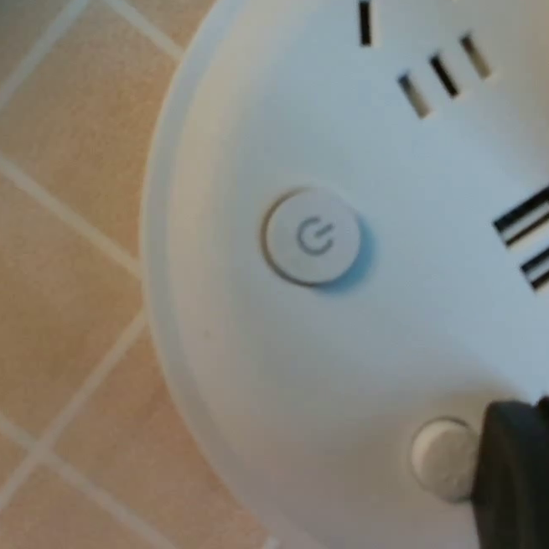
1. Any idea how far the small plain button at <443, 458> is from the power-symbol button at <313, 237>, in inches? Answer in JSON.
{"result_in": 1.5}
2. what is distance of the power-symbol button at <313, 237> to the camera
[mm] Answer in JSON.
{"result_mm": 114}
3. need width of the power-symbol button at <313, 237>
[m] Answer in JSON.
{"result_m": 0.015}
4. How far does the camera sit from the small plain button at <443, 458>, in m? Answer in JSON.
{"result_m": 0.116}
